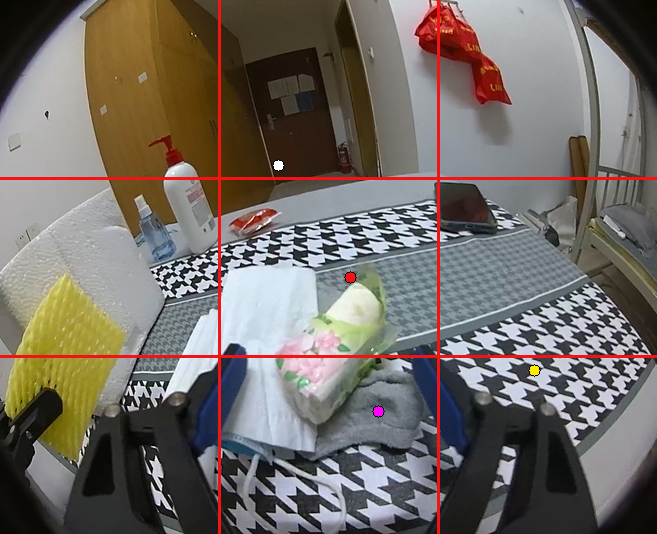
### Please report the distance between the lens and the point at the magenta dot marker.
11.7 cm

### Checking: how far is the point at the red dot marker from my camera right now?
24.1 cm

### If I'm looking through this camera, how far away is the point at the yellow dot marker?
12.0 cm

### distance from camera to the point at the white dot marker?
353.2 cm

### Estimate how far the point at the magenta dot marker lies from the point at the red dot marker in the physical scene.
14.3 cm

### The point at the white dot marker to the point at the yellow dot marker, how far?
396.8 cm

